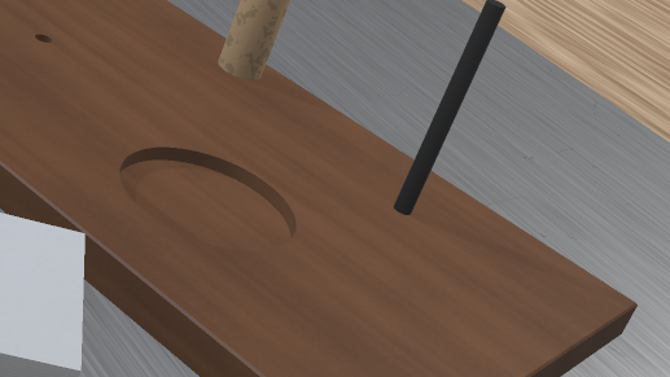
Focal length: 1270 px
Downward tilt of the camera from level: 24°
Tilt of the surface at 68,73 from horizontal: 0°
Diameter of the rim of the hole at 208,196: 4 centimetres
